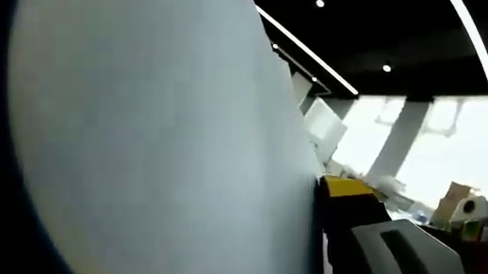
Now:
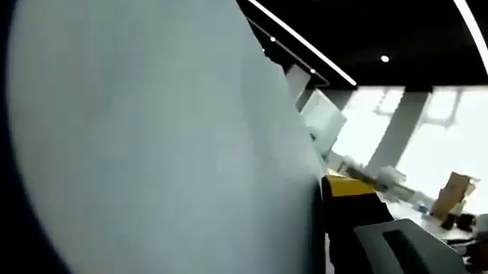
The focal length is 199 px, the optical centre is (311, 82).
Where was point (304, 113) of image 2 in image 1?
[306, 119]
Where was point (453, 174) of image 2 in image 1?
[453, 184]
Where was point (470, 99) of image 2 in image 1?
[471, 108]
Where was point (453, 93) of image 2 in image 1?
[454, 103]
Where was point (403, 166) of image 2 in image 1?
[403, 175]
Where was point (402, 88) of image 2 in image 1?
[403, 98]
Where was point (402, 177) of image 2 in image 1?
[402, 187]
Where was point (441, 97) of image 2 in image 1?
[442, 107]
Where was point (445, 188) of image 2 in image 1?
[444, 198]
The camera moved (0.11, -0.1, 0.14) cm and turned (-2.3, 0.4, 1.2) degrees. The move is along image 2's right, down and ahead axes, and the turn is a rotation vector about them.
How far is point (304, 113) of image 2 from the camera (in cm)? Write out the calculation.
In image 1: (306, 119)
Lens distortion: small
Without the rotation = (306, 119) rotated by (2.3, -0.4, -1.2) degrees = (305, 111)
Parallax in y = 111 - 113 = -2 px, too small to triangulate
Depth: about 210.7 cm
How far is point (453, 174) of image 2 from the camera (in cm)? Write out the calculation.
In image 1: (453, 184)
Lens distortion: too large to triangulate
Depth: about 123.6 cm
